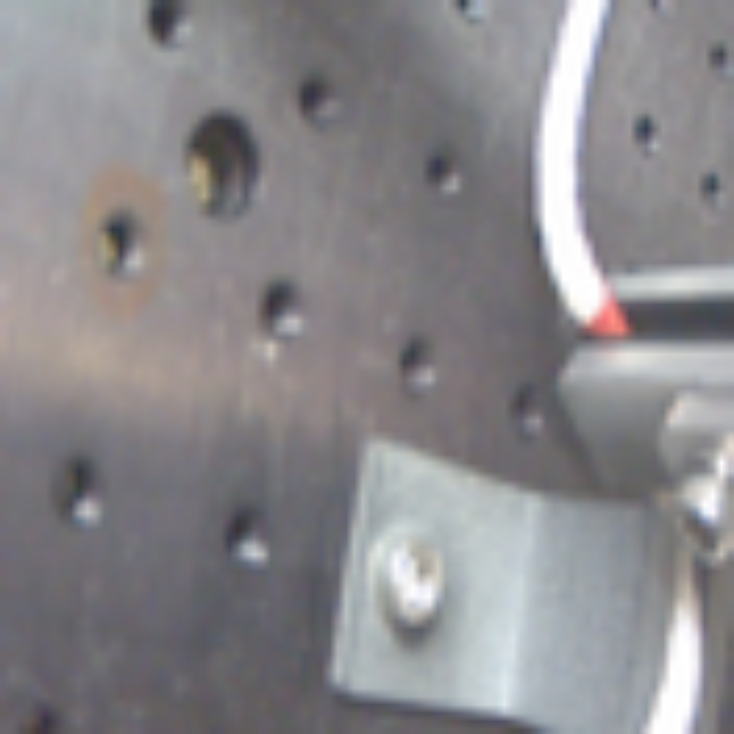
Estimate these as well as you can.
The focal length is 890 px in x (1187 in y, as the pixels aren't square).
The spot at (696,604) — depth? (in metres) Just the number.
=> 0.128
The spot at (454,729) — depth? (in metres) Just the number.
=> 0.140
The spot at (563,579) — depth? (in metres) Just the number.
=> 0.138
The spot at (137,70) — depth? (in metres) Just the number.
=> 0.112
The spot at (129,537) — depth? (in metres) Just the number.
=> 0.111
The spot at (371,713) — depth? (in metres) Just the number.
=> 0.131
